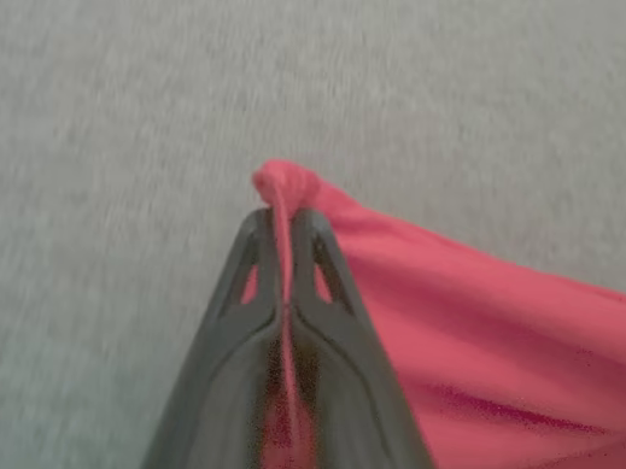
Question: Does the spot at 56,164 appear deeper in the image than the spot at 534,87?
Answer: no

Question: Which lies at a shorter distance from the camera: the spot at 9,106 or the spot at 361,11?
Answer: The spot at 9,106 is closer to the camera.

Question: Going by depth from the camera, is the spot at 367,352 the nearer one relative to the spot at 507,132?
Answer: yes

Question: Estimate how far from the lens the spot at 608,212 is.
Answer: Approximately 0.209 metres.

